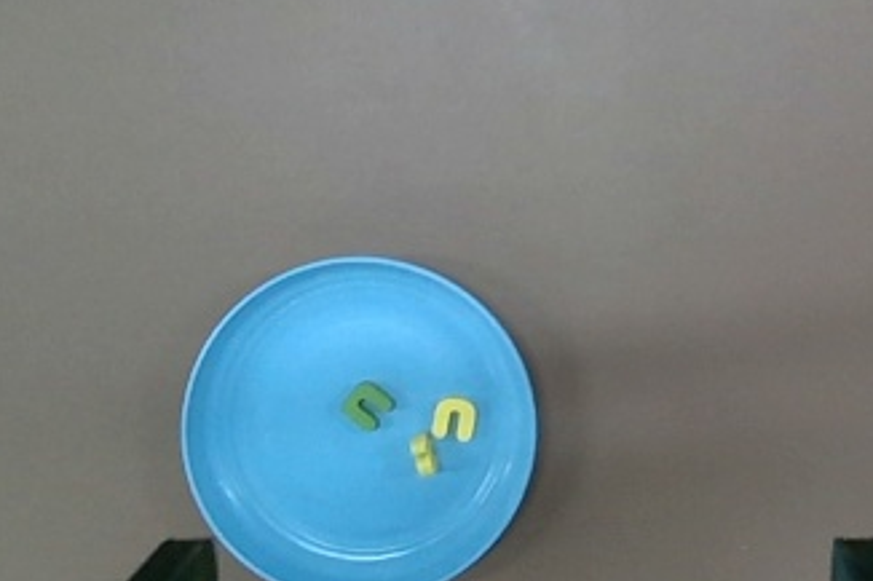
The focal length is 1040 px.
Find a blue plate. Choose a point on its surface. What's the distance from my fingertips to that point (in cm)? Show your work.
Where the fingertips would meet: pixel (529, 559), depth: about 16.4 cm
Blue plate: pixel (322, 504), depth: about 59.9 cm
Forward = object depth - fingertip depth = 59.9 - 16.4 = 43.5 cm
Right of the fingertips: about -14.7 cm
Down from the fingertips: about 13.3 cm
Total distance = sqrt(forward^2 + right^2 + down^2) = sqrt(43.5^2 + (-14.7)^2 + 13.3^2) = 47.8 cm
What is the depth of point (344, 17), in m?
0.602
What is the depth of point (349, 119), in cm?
60.3
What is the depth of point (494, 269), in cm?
60.9
